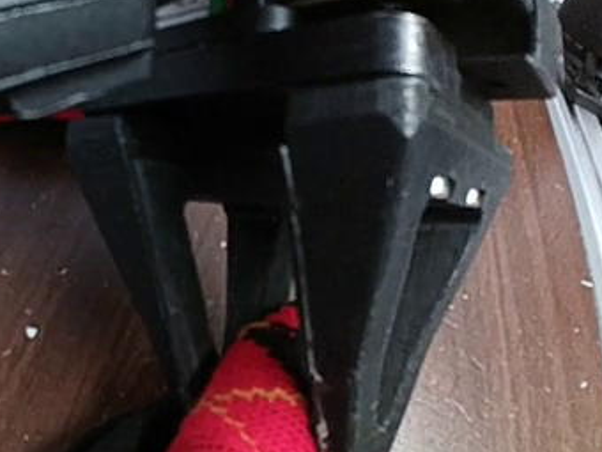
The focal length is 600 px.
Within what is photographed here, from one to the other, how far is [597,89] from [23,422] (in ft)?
1.383

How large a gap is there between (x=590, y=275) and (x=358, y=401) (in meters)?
0.200

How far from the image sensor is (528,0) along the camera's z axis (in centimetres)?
7.6

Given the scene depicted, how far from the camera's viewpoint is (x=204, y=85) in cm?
9.4

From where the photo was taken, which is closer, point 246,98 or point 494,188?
point 246,98

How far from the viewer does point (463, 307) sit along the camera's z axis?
0.688ft

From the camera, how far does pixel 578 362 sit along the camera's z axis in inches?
8.43

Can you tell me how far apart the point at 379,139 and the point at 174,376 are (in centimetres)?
7.0

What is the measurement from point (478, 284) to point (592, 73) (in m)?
0.273

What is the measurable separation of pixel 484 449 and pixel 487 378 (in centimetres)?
2.7

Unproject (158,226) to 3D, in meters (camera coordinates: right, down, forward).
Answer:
(-0.027, 0.000, 0.113)

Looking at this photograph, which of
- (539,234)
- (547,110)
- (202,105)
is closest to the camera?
(202,105)

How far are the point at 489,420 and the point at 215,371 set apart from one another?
0.107 m

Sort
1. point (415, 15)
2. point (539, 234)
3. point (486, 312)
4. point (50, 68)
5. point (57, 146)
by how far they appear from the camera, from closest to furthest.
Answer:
1. point (50, 68)
2. point (415, 15)
3. point (57, 146)
4. point (486, 312)
5. point (539, 234)

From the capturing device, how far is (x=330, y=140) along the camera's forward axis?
8.2 centimetres

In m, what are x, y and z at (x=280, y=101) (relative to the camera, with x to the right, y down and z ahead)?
(-0.003, -0.020, 0.095)

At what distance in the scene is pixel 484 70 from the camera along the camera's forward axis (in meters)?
0.092

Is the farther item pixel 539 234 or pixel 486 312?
pixel 539 234

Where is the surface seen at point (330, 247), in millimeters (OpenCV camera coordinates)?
(4, 3, 89)

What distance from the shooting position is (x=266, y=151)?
136 mm

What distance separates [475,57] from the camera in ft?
0.291

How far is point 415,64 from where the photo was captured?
0.253 ft

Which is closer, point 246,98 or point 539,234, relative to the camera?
point 246,98
